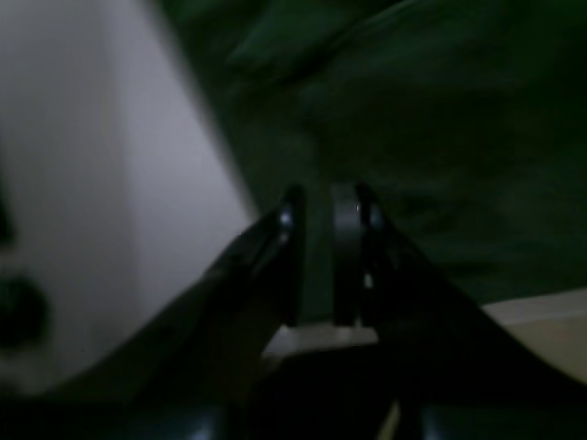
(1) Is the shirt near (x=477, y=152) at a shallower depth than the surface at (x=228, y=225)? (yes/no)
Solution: Yes
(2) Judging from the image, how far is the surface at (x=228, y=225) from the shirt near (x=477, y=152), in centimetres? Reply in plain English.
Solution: The Euclidean distance from the surface at (x=228, y=225) to the shirt near (x=477, y=152) measures 16.2cm.
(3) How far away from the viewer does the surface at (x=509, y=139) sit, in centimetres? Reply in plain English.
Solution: Measured from the camera, the surface at (x=509, y=139) is 14.2cm away.
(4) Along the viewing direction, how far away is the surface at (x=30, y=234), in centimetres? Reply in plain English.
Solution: The surface at (x=30, y=234) lies at roughly 37.4cm from the camera.
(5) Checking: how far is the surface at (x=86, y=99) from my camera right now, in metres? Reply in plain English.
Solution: The surface at (x=86, y=99) lies at roughly 0.281m from the camera.
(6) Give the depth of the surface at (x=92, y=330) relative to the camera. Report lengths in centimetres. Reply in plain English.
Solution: The camera sees the surface at (x=92, y=330) at a depth of 36.4cm.
